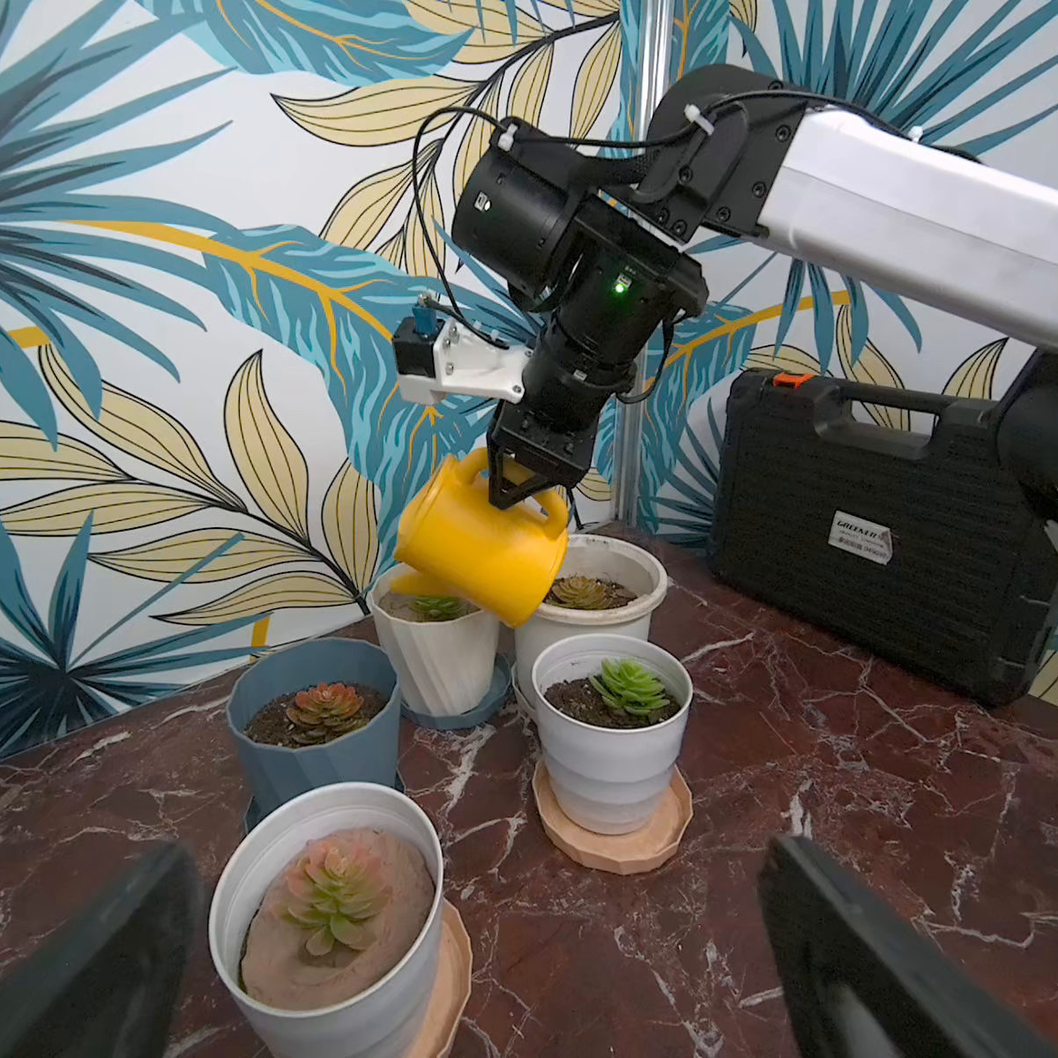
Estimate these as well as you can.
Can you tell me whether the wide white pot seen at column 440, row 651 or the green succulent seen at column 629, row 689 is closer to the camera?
green succulent

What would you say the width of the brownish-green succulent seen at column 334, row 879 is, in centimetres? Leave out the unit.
5.5

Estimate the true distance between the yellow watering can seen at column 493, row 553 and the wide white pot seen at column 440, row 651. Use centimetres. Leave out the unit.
15.2

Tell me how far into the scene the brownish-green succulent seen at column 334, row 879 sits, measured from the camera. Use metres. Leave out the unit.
0.343

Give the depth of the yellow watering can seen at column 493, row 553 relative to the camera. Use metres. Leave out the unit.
0.463

